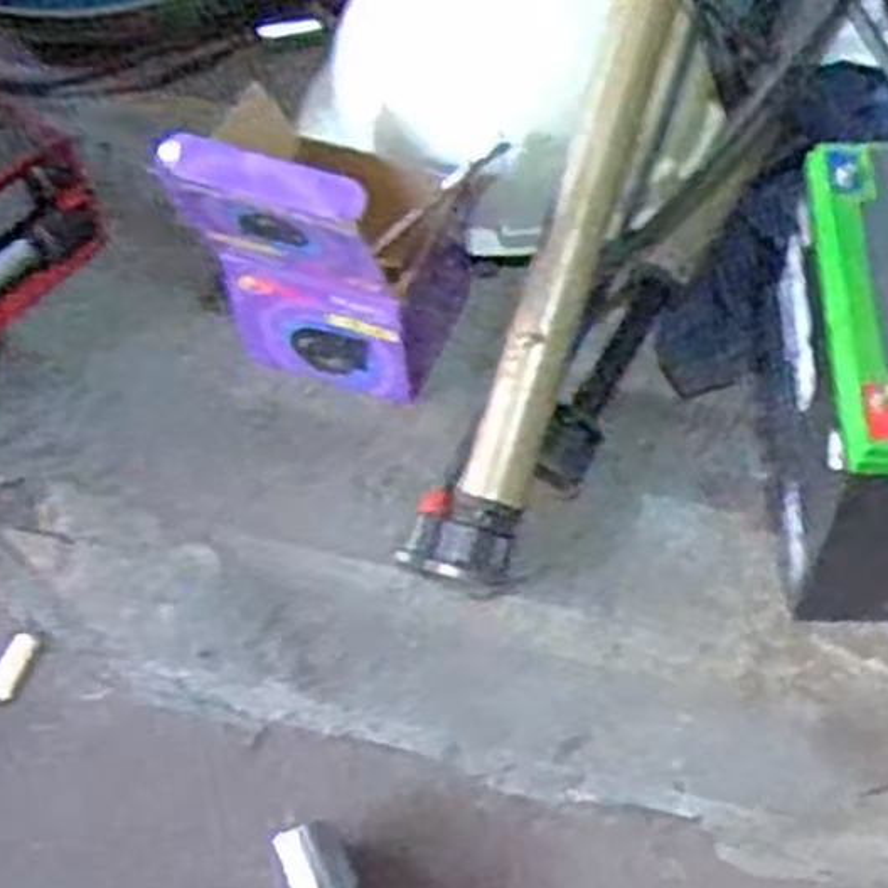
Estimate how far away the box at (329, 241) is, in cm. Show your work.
Opposite edges: (152, 173), (471, 262)
True size ≈ 17.3 cm
Size in the image = √((471 − 152)² + (262 − 173)²) = 331 px
Focal length ≈ 1270 px
Distance from the camera = focal length × true size / size in the image = 1270 × 17.3 / 331 = 66.4 cm
